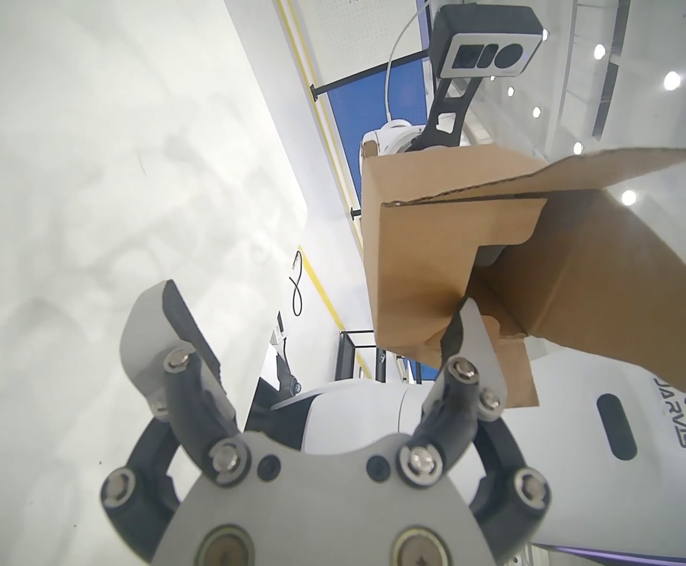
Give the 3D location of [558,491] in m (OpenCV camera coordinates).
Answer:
(0.259, 0.228, 0.259)

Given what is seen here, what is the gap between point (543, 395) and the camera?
1.049ft

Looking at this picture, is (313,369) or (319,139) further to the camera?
(319,139)

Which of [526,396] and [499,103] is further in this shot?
[499,103]

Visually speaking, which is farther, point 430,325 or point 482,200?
point 430,325

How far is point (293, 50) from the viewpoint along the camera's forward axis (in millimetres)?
2217

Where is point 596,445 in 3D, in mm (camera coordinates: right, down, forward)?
(293, 171, 251)

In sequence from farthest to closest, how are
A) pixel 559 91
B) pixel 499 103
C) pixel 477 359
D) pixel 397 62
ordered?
pixel 499 103
pixel 559 91
pixel 397 62
pixel 477 359

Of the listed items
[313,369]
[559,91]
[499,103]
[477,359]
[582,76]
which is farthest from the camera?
[499,103]

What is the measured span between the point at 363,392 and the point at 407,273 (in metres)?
0.444

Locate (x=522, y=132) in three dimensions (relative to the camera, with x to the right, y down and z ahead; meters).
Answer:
(3.658, -2.916, 4.557)

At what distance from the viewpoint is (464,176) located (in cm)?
10.1

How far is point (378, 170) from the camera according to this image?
119mm

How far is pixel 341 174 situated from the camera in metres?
3.316

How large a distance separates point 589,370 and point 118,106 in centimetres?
59.2

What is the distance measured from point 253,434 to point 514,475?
68 mm

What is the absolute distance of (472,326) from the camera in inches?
4.04

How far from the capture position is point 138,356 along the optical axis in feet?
0.263

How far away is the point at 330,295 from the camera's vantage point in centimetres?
249.9

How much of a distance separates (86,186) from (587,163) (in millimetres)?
307

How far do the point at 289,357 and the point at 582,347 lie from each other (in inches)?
65.36

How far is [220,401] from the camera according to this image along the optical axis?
7.6 cm

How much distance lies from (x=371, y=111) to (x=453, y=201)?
311.0 cm
